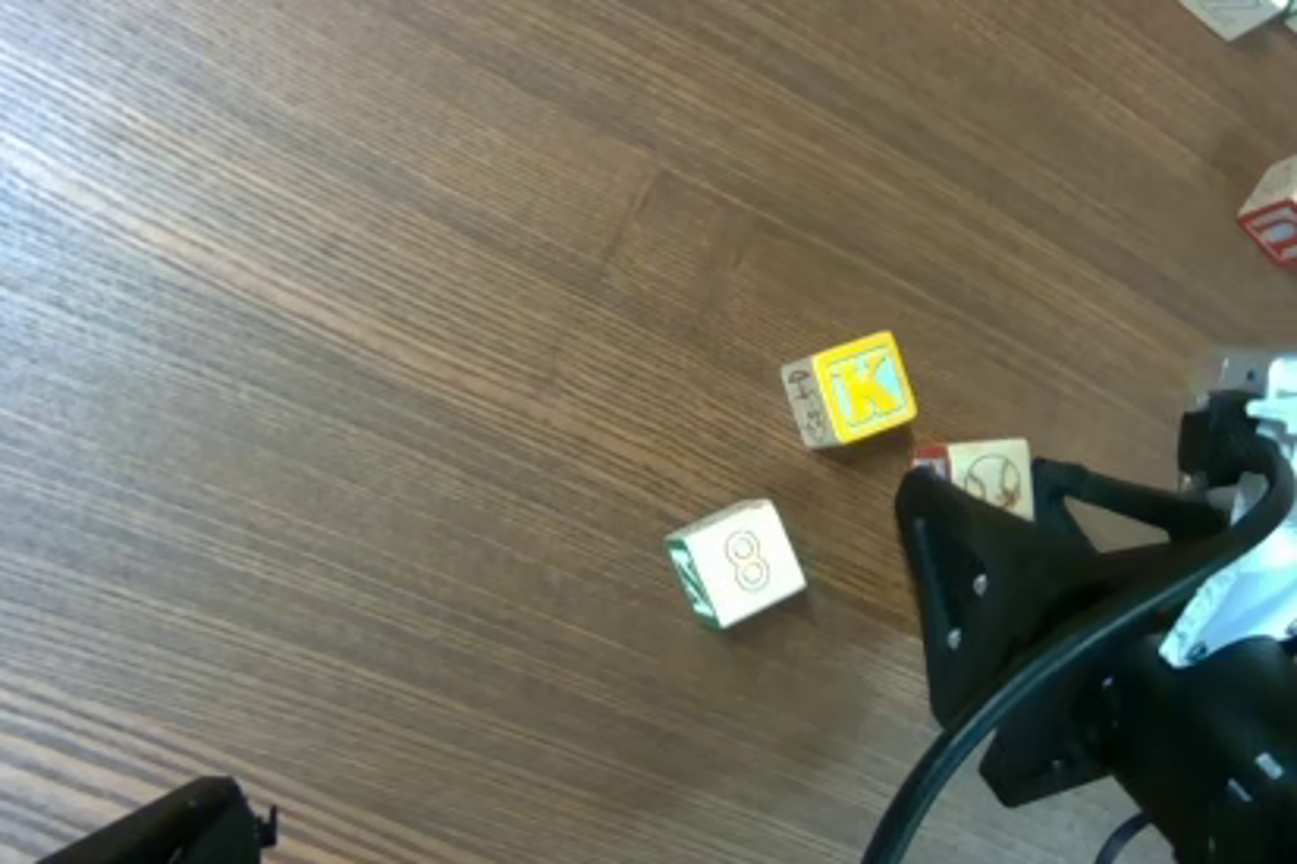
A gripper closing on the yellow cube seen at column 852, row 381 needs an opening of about 3.8 cm.
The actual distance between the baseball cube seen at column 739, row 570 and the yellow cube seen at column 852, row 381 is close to 6.9 cm.
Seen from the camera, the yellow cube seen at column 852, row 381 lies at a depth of 32.1 cm.
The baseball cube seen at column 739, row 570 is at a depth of 30.6 cm.
